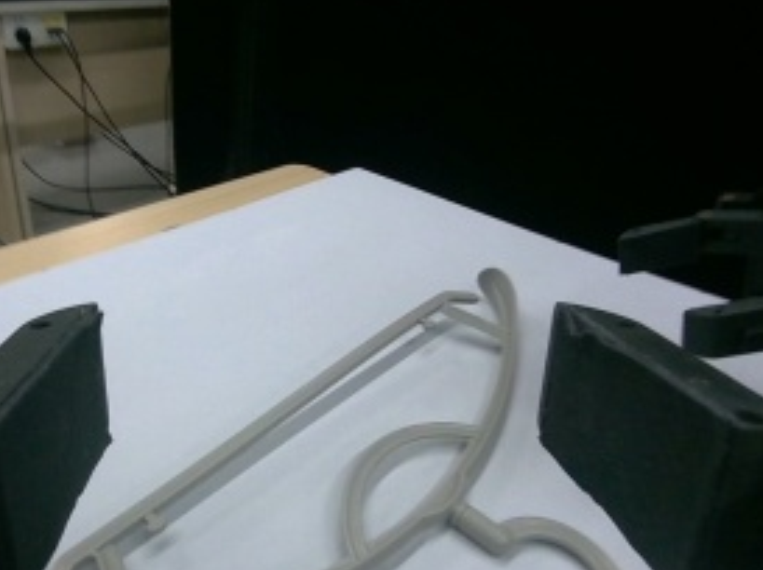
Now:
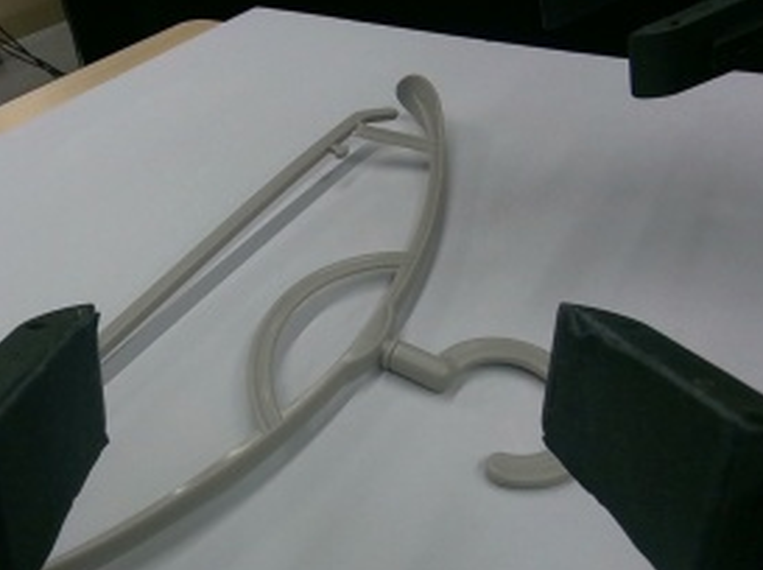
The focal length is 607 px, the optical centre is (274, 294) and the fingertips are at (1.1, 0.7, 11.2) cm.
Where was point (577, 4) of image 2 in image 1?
[647, 261]
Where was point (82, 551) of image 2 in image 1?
out of view
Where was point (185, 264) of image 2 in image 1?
[292, 399]
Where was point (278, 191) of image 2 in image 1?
[375, 351]
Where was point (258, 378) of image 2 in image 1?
[349, 509]
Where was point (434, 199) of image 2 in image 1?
[504, 383]
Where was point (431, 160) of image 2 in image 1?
[503, 347]
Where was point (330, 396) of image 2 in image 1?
[407, 540]
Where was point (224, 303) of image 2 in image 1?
[321, 438]
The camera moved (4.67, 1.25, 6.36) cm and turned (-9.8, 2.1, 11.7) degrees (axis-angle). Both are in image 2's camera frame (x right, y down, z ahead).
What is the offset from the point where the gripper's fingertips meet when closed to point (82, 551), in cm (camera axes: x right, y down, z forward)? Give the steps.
In image 1: out of view, so can't triangulate
Estimated depth ≈ 19.1 cm
Right of the camera = (x − centre x) × depth ÷ focal length = (82 − 274) × 19.1 ÷ 607 = -6.0 cm
Down from the camera = (y − centre y) × depth ÷ focal length = (551 − 294) × 19.1 ÷ 607 = 8.1 cm
From the fingertips = (right, down, depth) − fingertips = (-6.0, 8.1, 19.1) − (1.1, 0.7, 11.2) = (-7.1, 7.4, 7.9) cm
Between the fingers? no
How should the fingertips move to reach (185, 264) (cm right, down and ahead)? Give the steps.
In image 1: (292, 399)
Lens distortion: small
With the camera's turn undone = (292, 399) rotated by (9.8, -2.1, -11.7) degrees = (280, 291)
Disparity in x = 280 − 185 = 95 px
Pixels from centre = 280 − 274 = 6 px
Depth = (focal length × move right − pixels from centre × move ahead) ÷ disparity = (607 × 4.67 − 6 × 6.36) ÷ 95 = (2834.69 − 38.16) ÷ 95 = 2796.53 ÷ 95 = 29.4 cm
Right of the camera = (x − centre x) × depth ÷ focal length = (185 − 274) × 29.4 ÷ 607 = -4.3 cm
Down from the camera = (y − centre y) × depth ÷ focal length = (264 − 294) × 29.4 ÷ 607 = -1.5 cm
From the fingertips = (right, down, depth) − fingertips = (-4.3, -1.5, 29.4) − (1.1, 0.7, 11.2) = (-5.4, -2.2, 18.2) cm
Between the fingers? no
